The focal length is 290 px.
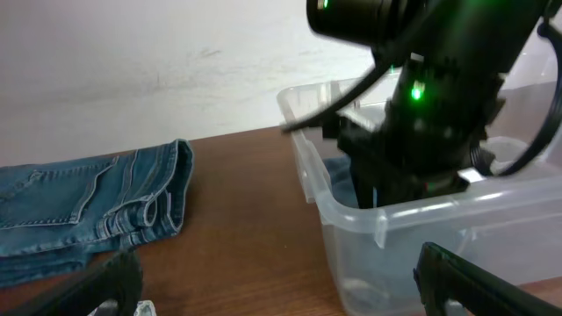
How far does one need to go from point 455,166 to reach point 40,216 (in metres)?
0.46

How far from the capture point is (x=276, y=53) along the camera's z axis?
0.57 m

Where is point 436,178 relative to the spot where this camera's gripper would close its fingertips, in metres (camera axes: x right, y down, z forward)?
(0.093, -0.022, 0.074)

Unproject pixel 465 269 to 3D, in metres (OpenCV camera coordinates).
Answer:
(0.047, 0.029, 0.073)

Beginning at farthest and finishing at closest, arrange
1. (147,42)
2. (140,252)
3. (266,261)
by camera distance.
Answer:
(147,42) > (140,252) > (266,261)

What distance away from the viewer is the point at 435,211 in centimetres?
15.8

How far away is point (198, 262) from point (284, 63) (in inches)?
16.33

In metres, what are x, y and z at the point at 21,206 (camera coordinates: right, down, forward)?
(-0.360, 0.066, 0.390)

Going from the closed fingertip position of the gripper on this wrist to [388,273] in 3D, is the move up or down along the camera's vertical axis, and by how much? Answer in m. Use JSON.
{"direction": "down", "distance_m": 0.045}

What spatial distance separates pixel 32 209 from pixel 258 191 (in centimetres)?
30.6

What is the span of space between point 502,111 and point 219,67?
498mm

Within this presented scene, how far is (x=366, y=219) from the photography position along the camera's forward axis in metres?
0.15

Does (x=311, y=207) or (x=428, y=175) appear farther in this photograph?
(x=311, y=207)

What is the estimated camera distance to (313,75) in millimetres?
597

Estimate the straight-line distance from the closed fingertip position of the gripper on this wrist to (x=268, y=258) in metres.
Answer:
0.23

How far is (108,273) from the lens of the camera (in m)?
0.08

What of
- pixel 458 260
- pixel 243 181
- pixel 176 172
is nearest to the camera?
pixel 458 260

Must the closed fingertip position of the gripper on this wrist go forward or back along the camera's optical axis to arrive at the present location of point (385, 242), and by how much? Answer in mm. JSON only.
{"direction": "forward", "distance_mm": 78}

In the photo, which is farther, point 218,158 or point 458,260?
point 218,158

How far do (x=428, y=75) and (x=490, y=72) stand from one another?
0.03m

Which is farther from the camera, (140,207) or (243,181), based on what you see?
(243,181)

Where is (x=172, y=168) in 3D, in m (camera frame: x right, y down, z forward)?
(-0.157, 0.015, 0.408)

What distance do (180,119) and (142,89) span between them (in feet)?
0.30

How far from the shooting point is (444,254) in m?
0.08

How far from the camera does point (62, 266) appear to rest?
0.33 metres

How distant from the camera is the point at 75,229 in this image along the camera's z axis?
334 millimetres

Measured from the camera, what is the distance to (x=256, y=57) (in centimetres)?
56.5
